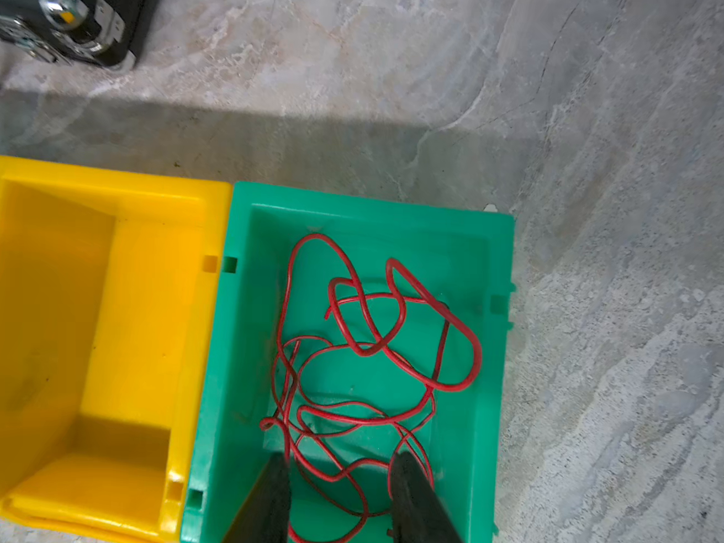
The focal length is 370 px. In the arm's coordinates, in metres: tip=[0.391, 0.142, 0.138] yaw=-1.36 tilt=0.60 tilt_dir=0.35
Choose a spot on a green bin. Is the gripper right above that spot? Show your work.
Green bin: pixel (366, 208)
Spot straight below the gripper: (354, 380)
Offset right in the picture ~ 0.008 m
Offset up in the picture ~ 0.078 m
Picture right, in the arm's axes = (cos(yaw), sin(yaw)) = (cos(-1.36), sin(-1.36)) = (0.209, -0.978)
Picture up, in the arm's axes = (-sin(yaw), cos(yaw)) = (0.978, 0.209)
Move = offset right * picture right + offset up * picture up = 0.008 * (0.209, -0.978) + 0.078 * (0.978, 0.209) = (0.078, 0.008) m
Target = tip + move = (0.391, 0.142) + (0.078, 0.008) = (0.469, 0.150) m
Distance to move = sqrt(0.078**2 + 0.008**2) = 0.078 m
Lined up (within 0.02 m)? 0.078 >= 0.02, so no
